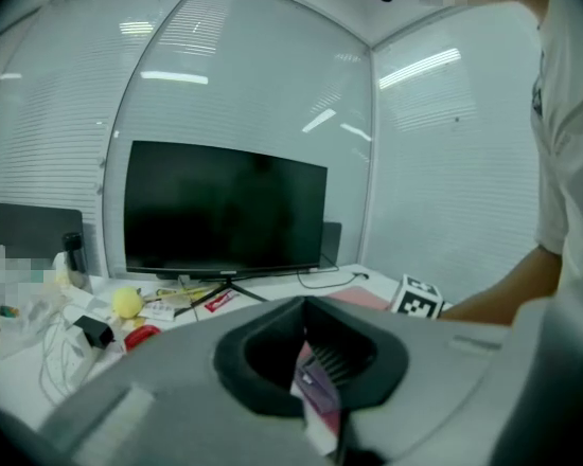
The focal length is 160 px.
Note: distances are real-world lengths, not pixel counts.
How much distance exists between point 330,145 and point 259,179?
0.498 meters

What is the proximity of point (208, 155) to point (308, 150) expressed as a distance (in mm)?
477

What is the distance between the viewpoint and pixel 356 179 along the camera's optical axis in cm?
86.3

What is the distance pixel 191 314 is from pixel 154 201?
0.341m

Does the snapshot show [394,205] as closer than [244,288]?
No

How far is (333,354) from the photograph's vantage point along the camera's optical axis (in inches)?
3.12

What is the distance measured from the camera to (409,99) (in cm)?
59.7

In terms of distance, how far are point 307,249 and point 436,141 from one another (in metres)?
0.822

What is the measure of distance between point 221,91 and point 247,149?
284 millimetres

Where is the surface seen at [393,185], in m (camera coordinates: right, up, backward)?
(0.580, 0.260, -0.784)

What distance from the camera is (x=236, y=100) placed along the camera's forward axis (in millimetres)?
522

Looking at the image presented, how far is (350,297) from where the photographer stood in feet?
1.994

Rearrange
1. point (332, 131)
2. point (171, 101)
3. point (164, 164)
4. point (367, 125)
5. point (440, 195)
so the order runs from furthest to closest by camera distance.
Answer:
1. point (367, 125)
2. point (332, 131)
3. point (440, 195)
4. point (171, 101)
5. point (164, 164)

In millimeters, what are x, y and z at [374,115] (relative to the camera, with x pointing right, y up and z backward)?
(539, 754, -804)

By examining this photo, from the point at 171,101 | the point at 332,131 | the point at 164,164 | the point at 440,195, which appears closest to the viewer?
the point at 164,164

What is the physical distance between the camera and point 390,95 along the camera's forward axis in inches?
27.31

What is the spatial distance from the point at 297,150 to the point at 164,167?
0.541 meters

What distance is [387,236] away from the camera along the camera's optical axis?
0.838m

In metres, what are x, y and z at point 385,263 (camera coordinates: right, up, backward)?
(0.544, -0.184, -0.849)

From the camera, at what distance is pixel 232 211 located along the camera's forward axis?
1.514 ft

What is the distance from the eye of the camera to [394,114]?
703 mm

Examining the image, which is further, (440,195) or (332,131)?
(332,131)

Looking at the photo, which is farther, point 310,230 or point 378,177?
point 378,177
